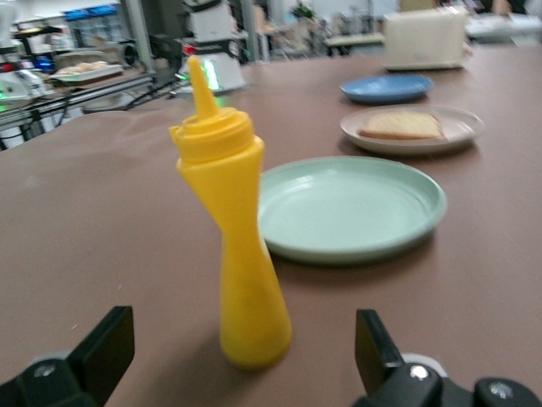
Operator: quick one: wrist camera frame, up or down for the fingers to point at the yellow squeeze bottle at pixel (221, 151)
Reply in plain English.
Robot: The gripper should go up.
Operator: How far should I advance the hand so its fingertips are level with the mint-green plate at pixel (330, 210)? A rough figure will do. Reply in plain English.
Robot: Roughly 9 inches ahead of the tips.
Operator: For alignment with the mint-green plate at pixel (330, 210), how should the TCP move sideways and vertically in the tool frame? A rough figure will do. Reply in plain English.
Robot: It needs 3 inches right and 0 inches up.
